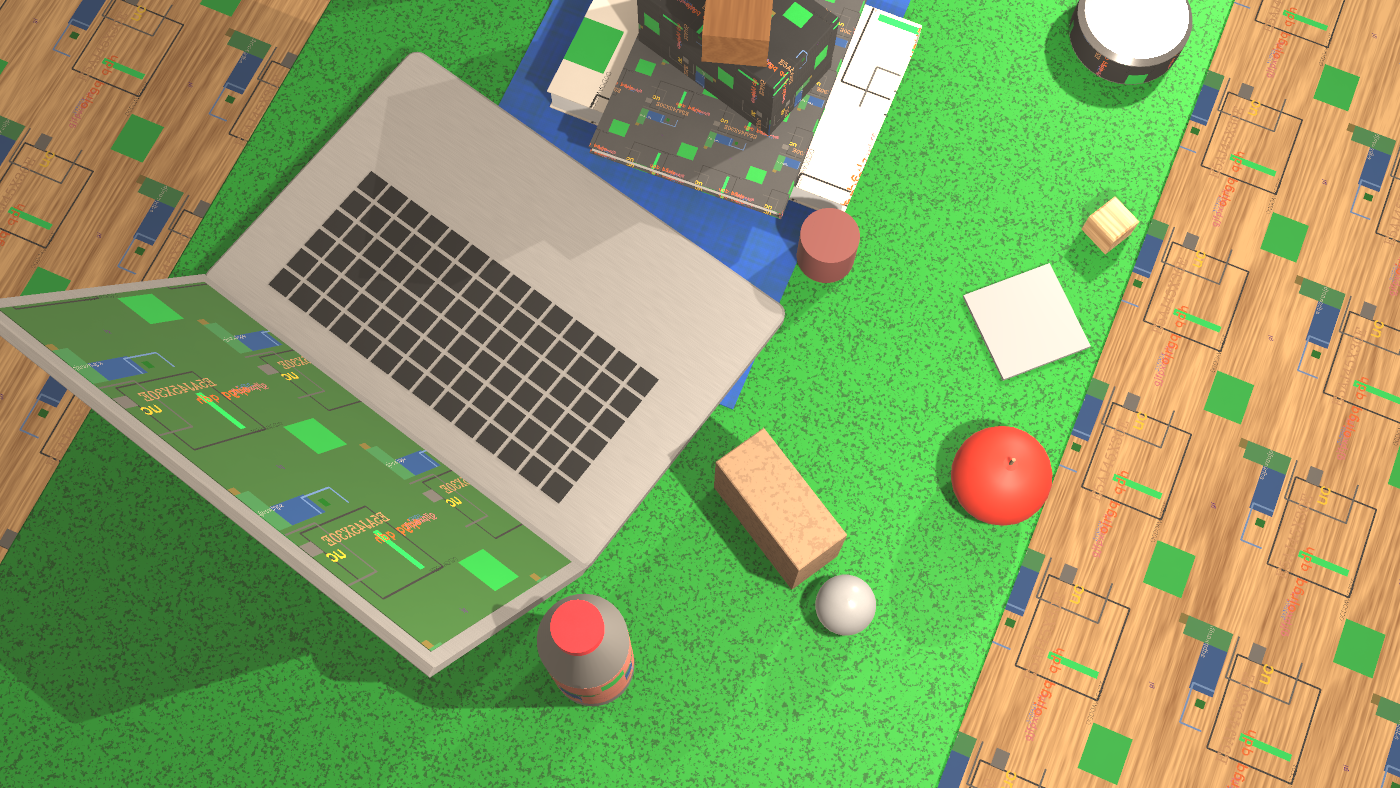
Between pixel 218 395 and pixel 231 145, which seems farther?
pixel 231 145

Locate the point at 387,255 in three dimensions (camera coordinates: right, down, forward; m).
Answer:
(-0.223, -0.099, 1.088)

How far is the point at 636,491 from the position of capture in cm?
103.8

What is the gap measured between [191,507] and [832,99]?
53.6cm

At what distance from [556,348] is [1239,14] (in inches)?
53.36

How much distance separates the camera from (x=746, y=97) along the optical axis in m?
1.067

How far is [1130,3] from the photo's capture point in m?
1.130

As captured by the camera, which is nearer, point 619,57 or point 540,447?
point 540,447

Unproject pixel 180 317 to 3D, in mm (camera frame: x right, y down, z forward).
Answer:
(-342, -50, 1006)

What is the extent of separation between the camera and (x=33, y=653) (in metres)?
1.013

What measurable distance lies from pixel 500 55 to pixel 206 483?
1.461 ft

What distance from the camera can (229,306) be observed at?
1.061 meters

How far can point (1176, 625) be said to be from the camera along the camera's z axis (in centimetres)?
178.8

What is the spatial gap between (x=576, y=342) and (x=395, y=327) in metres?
0.128

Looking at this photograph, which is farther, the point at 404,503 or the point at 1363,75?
the point at 1363,75

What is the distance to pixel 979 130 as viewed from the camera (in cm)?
113.7

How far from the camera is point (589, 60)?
1.122 meters
